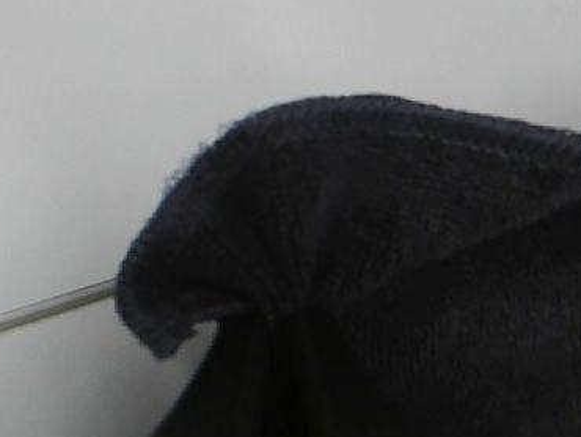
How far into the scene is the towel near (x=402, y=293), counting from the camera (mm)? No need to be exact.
182
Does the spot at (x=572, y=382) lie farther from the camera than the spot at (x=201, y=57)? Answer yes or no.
No
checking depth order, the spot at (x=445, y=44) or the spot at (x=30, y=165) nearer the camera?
spot at (x=30, y=165)
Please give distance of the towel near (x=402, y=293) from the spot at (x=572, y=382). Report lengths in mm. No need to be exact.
45
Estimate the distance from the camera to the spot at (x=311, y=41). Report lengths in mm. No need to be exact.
227
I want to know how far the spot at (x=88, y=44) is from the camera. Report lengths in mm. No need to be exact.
220
